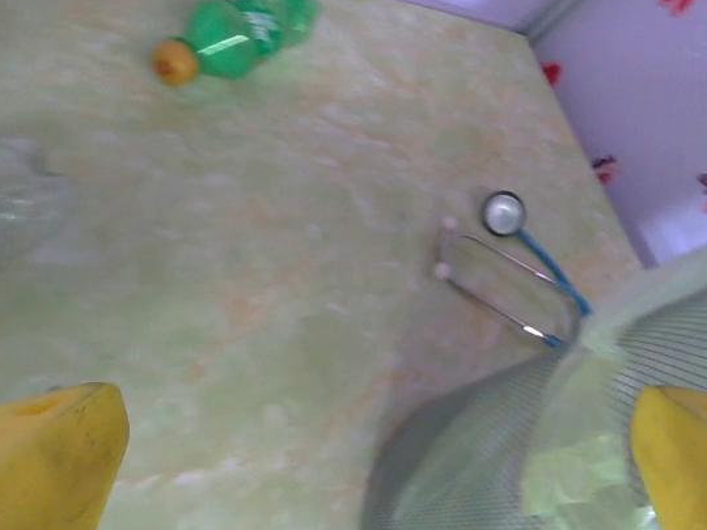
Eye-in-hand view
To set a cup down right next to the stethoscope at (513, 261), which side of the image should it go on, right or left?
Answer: right
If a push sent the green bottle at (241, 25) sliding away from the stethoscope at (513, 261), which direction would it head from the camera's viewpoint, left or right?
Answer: left
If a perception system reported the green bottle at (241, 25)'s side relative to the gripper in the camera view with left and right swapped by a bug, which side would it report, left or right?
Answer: right
